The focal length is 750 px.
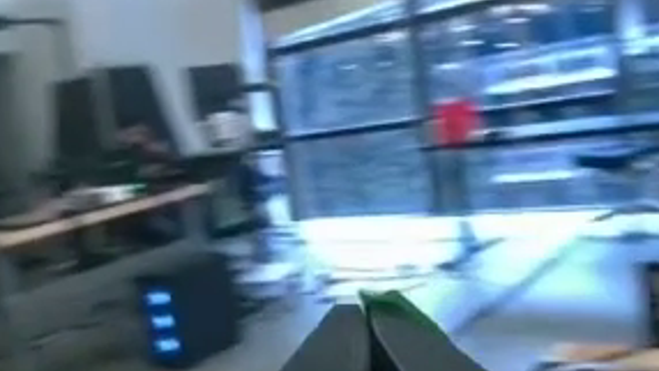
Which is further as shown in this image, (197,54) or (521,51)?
(197,54)

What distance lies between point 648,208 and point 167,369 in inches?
118.98

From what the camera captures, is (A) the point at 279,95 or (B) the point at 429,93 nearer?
(B) the point at 429,93

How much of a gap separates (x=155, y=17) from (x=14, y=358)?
8.843 feet

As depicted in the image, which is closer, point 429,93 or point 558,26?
point 558,26

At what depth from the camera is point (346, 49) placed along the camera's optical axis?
5.33m

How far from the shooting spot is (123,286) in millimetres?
3943

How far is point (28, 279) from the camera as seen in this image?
363.0 cm

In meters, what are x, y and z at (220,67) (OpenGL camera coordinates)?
(-0.789, 0.838, -5.348)

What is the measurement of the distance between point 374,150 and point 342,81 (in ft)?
1.79

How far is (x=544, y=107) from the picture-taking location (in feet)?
15.73

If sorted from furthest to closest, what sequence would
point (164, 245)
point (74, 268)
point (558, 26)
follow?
point (558, 26), point (164, 245), point (74, 268)

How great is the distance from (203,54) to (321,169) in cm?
120.2

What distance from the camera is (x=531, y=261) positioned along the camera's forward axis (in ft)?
15.24

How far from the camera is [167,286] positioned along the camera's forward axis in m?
3.85

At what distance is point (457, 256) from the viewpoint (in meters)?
4.96

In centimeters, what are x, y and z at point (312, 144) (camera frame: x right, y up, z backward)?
(-13.5, 30.5, -557.4)

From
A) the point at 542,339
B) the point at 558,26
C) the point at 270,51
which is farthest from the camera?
the point at 270,51

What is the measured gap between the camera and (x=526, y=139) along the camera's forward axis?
488.7cm

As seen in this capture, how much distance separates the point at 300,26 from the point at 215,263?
2143mm

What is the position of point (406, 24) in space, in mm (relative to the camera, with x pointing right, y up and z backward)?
(516, 1088, -5102)

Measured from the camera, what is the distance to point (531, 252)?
4808 mm

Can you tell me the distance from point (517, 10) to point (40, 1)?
123.47 inches
